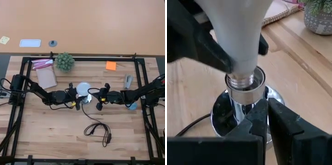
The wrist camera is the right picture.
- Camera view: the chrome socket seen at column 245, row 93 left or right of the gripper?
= left
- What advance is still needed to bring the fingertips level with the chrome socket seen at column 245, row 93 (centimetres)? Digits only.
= 3.0
